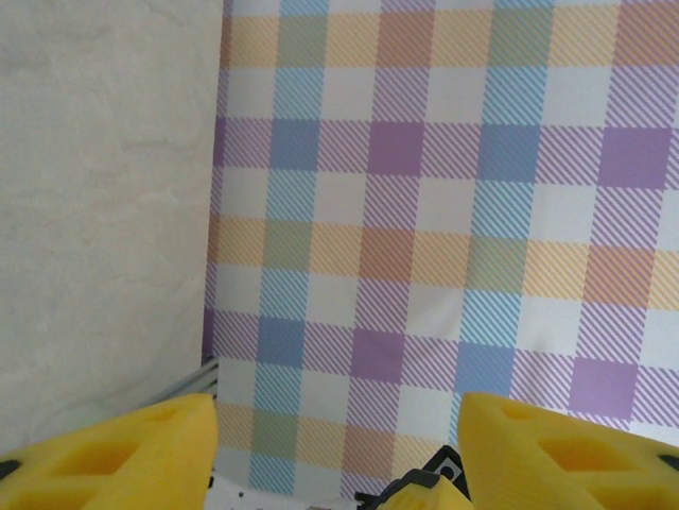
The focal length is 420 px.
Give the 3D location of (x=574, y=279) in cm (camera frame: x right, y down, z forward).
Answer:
(37.6, 3.7, 64.4)

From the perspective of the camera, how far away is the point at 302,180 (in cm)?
72.9

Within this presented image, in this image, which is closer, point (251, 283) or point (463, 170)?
point (463, 170)

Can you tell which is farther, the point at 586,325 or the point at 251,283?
the point at 251,283

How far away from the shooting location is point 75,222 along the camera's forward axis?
433 mm

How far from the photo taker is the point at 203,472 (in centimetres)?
8.6

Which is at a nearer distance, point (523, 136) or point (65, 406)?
point (65, 406)

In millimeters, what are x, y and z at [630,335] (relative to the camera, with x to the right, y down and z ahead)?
(456, 121, 632)

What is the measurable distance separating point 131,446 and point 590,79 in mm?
758

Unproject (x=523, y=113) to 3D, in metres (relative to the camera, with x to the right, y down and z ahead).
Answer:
(0.297, -0.223, 0.645)

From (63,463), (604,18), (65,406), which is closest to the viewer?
(63,463)

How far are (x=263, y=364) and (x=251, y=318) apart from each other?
0.290ft

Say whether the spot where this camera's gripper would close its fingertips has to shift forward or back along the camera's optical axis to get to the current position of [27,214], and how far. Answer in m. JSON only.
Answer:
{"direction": "forward", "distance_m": 0.287}

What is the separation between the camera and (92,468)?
71mm

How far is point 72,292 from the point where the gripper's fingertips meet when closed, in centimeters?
44.2

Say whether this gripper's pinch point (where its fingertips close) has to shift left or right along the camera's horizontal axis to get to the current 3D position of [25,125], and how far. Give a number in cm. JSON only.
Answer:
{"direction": "left", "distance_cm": 27.7}

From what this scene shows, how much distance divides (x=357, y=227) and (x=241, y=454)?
48.1 cm

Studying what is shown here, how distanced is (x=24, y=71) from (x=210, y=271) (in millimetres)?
456

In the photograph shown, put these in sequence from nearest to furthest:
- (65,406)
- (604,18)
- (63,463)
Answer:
(63,463) < (65,406) < (604,18)

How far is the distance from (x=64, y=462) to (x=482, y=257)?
671 millimetres

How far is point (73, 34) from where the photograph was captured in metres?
0.409

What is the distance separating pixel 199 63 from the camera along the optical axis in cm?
62.8

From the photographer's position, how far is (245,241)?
0.758 m

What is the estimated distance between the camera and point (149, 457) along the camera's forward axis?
64 millimetres

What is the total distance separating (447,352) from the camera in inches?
27.27

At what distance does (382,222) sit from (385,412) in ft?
1.077

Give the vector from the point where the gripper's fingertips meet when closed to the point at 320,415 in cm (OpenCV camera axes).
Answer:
(-2.3, 25.1, 65.5)
